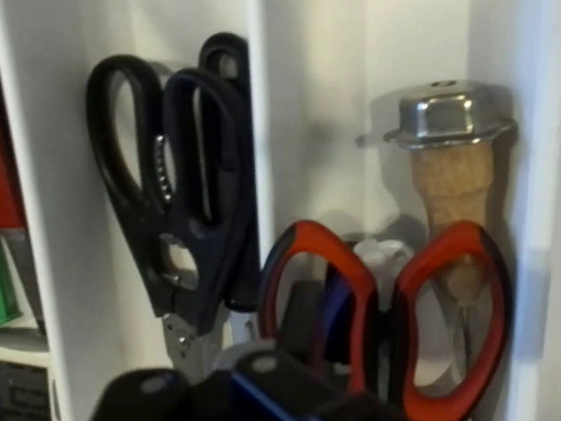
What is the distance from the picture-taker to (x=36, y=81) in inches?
9.50

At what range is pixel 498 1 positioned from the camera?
21.8 cm

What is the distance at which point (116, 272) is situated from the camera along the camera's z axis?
284mm

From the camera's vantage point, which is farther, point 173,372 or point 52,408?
point 52,408

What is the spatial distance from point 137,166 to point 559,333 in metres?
0.19

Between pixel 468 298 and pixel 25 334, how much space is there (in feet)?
0.68

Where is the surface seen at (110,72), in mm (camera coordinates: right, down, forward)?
(-66, -54, 255)

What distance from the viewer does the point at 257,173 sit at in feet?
0.72

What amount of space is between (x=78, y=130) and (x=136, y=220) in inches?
1.66

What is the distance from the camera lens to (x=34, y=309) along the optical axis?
0.31m

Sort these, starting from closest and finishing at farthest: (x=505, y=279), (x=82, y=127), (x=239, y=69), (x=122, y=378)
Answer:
(x=122, y=378), (x=505, y=279), (x=239, y=69), (x=82, y=127)

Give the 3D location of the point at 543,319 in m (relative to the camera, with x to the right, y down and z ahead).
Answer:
(0.092, 0.038, 0.204)

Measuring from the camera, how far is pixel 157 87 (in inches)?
9.53

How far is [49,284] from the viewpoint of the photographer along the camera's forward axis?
25.4 cm

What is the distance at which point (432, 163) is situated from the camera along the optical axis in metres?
0.21

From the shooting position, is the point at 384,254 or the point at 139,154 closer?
the point at 384,254

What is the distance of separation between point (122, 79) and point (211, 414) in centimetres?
18.3

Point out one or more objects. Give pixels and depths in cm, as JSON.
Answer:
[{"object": "wooden-handled utensil", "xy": [453, 174], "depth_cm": 20.7}, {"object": "divider", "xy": [548, 115], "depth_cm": 18.6}]
